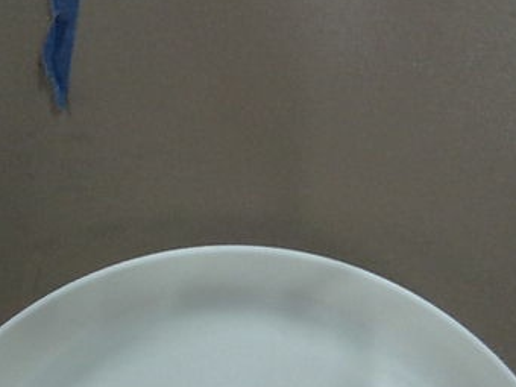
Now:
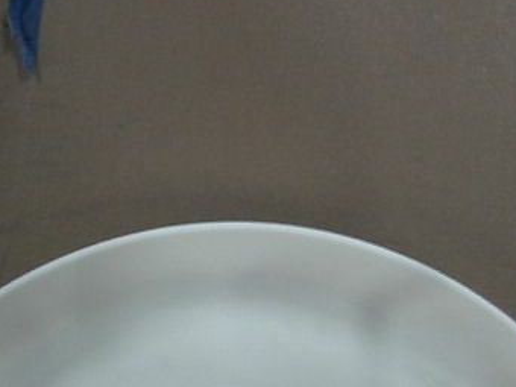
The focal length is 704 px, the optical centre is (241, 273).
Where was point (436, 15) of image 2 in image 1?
[417, 62]
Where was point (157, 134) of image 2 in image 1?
[171, 164]
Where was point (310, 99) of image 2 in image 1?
[304, 135]
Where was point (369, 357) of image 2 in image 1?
[350, 361]
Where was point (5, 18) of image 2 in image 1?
[39, 60]
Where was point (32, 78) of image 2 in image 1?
[63, 113]
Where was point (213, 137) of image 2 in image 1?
[219, 167]
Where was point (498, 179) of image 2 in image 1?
[467, 208]
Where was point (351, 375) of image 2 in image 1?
[334, 377]
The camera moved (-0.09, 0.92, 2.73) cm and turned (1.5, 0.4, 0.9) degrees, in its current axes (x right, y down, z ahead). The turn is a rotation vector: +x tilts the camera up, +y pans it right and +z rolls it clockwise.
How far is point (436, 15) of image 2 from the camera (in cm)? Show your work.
Same point in image 1: (417, 62)
Lens distortion: small
With the camera's turn undone = (417, 62) rotated by (-1.5, -0.4, -0.9) degrees = (407, 80)
Disparity in y = 80 − 15 = 65 px
Pixels from centre = 80 − 273 = -193 px
Depth = (focal length × move down − pixels from centre × move ahead) / disparity = (704 × 0.92 − (-193) × 2.73) / 65 = (647.68 − (-526.89)) / 65 = 1174.57 / 65 = 18.1 cm
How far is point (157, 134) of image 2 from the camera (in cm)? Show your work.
Same point in image 1: (171, 164)
Lens distortion: small
With the camera's turn undone = (171, 164) rotated by (-1.5, -0.4, -0.9) degrees = (165, 184)
Disparity in y = 184 − 134 = 50 px
Pixels from centre = 184 − 273 = -89 px
Depth = (focal length × move down − pixels from centre × move ahead) / disparity = (704 × 0.92 − (-89) × 2.73) / 50 = (647.68 − (-242.97)) / 50 = 890.65 / 50 = 17.8 cm
